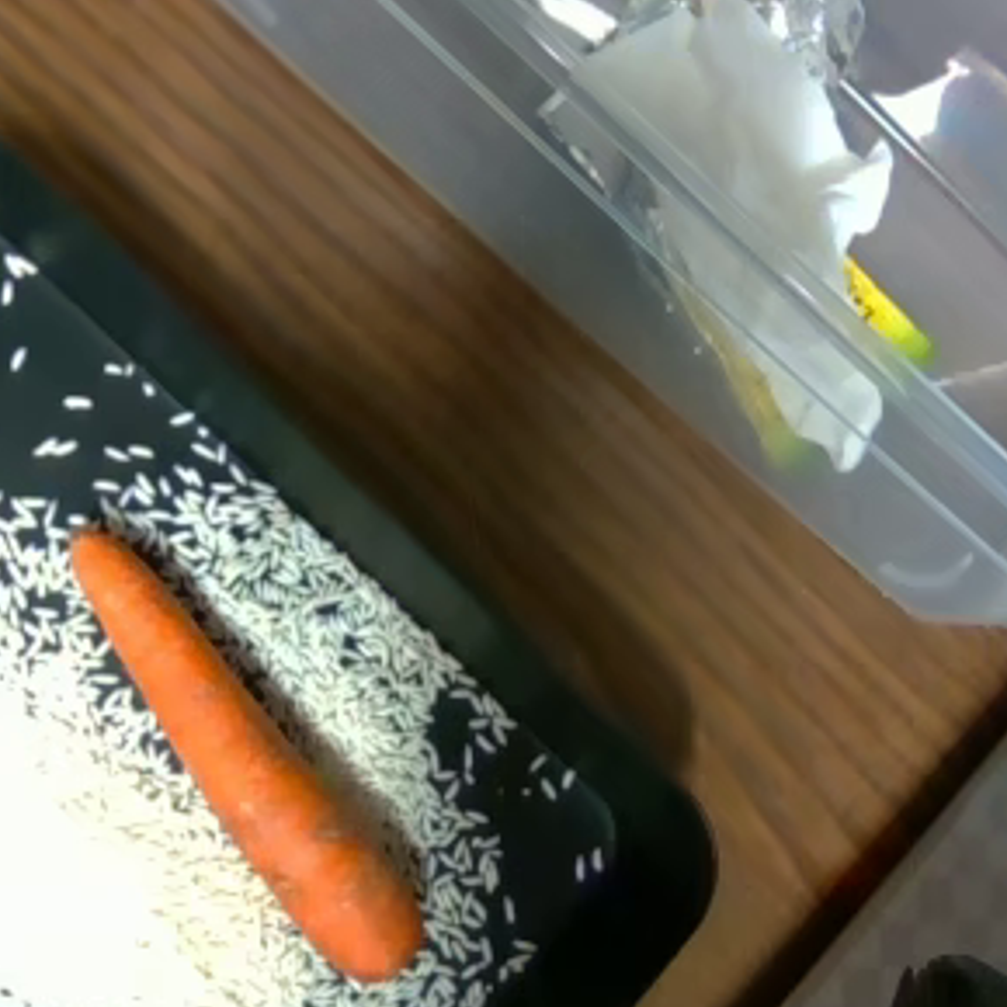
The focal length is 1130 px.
Q1. Would the carrot go between two walls 5.2cm apart?
A1. yep

Q2. Looking at this picture, how long is the carrot? (Unit: centimetres) Number only.
A2. 13.7

